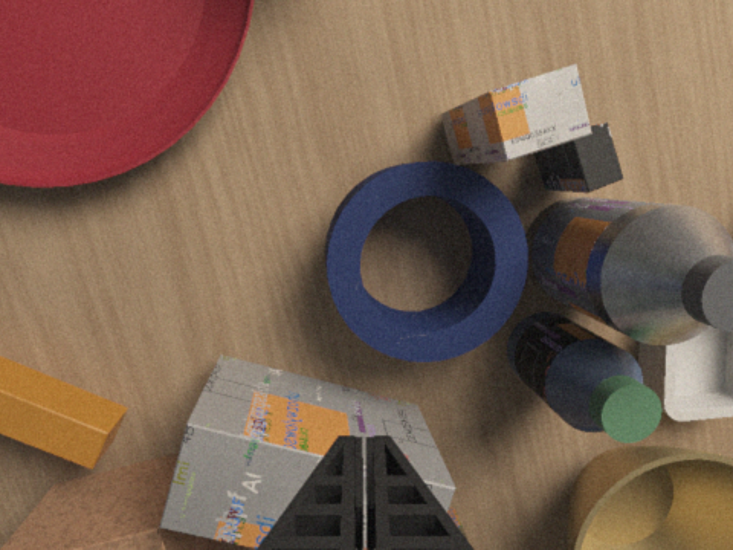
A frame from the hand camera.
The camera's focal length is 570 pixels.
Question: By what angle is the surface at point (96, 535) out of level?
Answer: 90 degrees

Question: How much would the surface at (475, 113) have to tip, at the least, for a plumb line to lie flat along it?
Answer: 0 degrees

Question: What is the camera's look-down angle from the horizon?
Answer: 79 degrees

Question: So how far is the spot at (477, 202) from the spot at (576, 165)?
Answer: 5.6 cm

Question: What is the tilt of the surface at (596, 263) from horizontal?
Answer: 89 degrees

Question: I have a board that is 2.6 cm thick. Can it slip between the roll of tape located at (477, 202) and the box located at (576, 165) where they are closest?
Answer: yes

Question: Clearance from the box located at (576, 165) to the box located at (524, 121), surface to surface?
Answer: 0.8 cm

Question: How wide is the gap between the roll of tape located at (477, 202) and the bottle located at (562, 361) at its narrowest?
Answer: 2.9 cm

